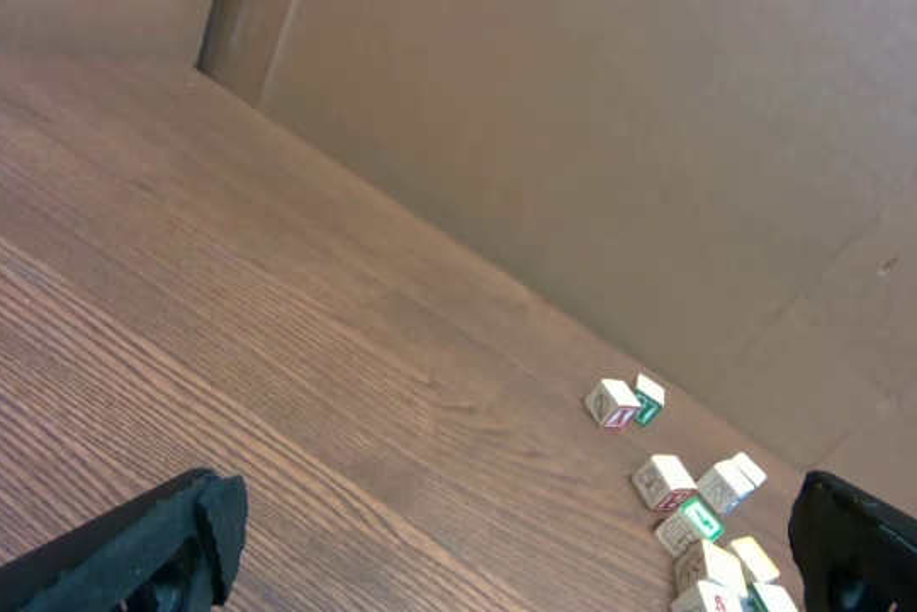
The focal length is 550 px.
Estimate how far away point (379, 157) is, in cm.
66.6
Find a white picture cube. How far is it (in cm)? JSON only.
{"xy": [705, 563], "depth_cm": 34.6}
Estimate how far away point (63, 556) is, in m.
0.064
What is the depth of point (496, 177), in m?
0.629
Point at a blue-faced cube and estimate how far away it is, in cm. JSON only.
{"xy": [649, 390], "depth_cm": 50.6}
